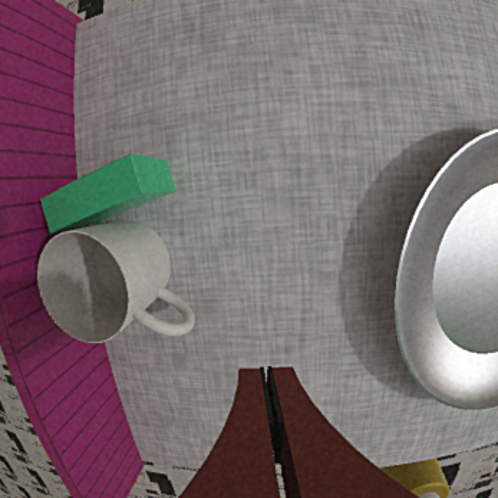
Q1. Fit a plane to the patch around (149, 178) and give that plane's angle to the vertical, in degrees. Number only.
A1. 0

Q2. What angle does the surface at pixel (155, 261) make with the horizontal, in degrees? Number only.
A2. 88

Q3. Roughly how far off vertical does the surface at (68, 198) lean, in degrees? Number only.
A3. 90

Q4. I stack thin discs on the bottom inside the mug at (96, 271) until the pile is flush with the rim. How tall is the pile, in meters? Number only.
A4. 0.084

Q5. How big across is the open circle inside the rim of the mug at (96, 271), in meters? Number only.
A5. 0.085

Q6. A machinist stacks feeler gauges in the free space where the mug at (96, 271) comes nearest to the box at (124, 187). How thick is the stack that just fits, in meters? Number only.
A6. 0.005

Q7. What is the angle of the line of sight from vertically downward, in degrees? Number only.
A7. 13

